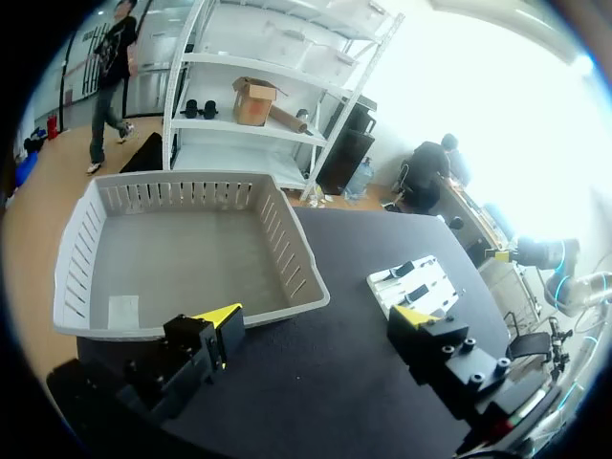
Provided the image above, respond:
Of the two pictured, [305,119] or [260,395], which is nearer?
[260,395]

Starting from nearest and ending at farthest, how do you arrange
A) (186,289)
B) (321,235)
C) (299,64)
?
(186,289) < (321,235) < (299,64)

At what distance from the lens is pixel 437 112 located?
1.821 meters

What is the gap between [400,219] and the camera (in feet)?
1.978

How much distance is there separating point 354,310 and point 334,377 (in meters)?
0.117

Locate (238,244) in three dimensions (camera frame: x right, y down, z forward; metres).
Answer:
(-0.121, 0.016, 0.303)

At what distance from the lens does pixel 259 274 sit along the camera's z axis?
0.284 metres

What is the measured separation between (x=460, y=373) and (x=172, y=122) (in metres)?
1.373

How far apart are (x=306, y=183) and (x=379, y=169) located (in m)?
1.214

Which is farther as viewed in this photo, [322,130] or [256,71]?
[322,130]

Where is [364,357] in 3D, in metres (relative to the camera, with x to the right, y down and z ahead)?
(0.074, 0.183, 0.252)

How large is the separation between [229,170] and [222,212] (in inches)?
2.98

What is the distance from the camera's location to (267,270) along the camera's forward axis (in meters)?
0.295

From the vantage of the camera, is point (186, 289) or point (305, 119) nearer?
point (186, 289)

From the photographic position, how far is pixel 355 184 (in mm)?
1959

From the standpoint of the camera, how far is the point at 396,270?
386 mm

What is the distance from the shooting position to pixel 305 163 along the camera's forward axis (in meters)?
1.714

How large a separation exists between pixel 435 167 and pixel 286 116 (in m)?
1.617

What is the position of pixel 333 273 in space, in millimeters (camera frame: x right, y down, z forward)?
(31, 67, 343)

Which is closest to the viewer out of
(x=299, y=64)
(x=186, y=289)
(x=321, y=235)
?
(x=186, y=289)

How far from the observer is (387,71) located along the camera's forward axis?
1.331m

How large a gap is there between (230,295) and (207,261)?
6.3 centimetres

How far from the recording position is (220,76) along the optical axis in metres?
1.004
